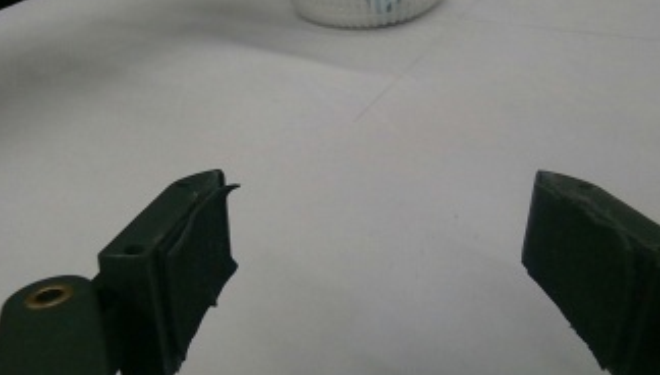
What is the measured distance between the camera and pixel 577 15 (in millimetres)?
283

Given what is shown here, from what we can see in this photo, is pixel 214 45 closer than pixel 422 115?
No

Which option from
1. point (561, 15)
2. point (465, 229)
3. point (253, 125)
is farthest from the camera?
point (561, 15)

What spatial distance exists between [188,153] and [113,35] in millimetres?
223

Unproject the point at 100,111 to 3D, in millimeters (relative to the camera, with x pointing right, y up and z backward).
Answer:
(-151, 50, -294)

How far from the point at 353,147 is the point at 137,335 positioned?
6.41 inches

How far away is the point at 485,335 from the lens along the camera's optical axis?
139mm

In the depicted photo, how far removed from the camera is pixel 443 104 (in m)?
0.234

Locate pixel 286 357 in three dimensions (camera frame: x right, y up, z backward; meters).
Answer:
(-0.014, -0.056, -0.146)

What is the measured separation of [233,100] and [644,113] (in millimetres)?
220

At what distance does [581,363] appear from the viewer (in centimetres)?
12.7

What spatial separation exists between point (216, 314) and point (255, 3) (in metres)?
0.313

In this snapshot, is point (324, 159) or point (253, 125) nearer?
point (324, 159)

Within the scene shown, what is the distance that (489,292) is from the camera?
5.89 inches

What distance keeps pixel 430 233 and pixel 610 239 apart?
0.321 ft

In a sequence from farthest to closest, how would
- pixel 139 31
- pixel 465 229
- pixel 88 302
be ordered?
pixel 139 31, pixel 465 229, pixel 88 302

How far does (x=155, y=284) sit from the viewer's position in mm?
69

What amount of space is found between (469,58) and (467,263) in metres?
0.154

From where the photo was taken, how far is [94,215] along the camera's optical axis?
21.8 cm

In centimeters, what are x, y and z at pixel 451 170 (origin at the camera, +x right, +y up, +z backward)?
(5.4, 0.8, -19.7)

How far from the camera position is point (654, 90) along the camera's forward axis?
0.695 ft

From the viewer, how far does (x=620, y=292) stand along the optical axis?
7.4 cm

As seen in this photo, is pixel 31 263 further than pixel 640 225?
Yes
